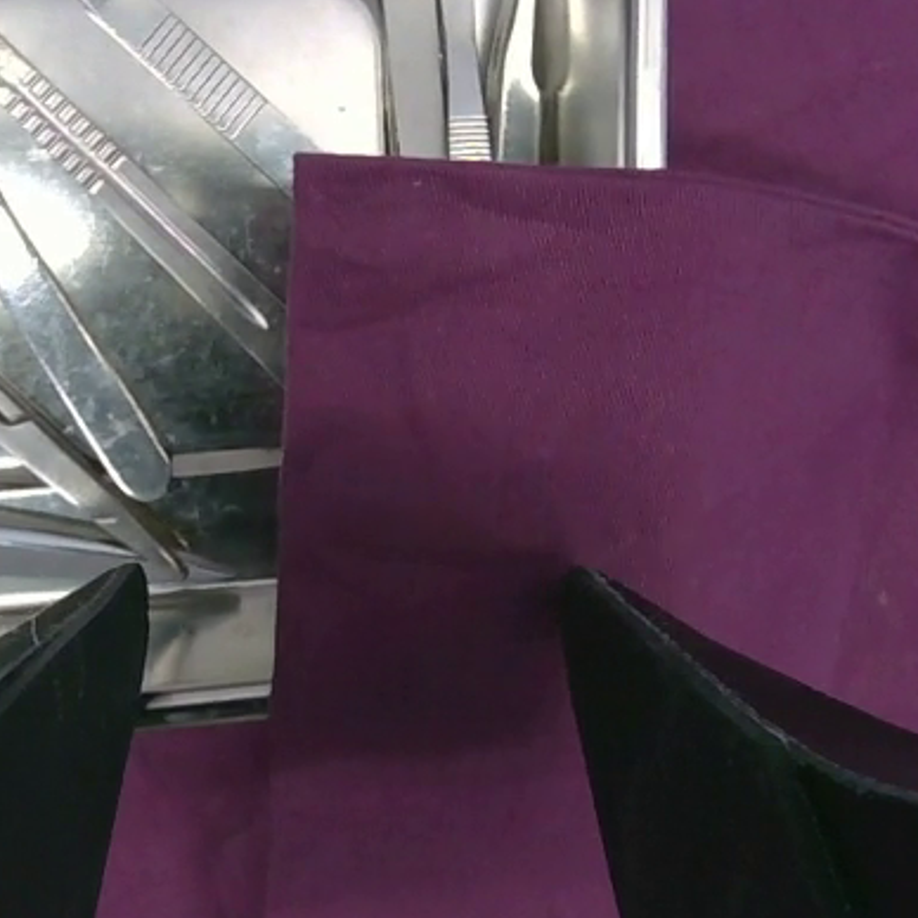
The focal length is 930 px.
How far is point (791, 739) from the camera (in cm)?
7.9
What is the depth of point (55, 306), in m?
0.173
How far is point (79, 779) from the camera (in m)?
0.110
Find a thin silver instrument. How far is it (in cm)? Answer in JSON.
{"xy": [119, 3], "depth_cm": 16.4}
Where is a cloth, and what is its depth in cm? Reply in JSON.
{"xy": [772, 382], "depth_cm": 14.8}
